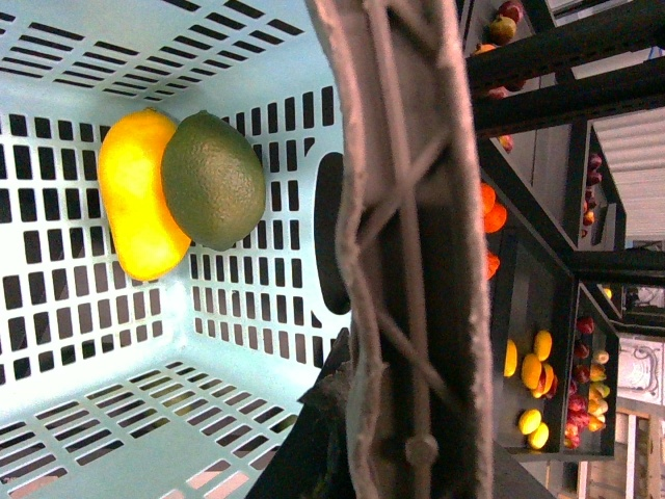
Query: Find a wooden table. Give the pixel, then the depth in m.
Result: no wooden table visible
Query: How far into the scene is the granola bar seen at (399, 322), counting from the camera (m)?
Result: not in the image
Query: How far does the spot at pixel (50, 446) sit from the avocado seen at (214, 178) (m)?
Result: 0.178 metres
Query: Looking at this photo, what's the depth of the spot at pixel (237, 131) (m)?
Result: 0.275 metres
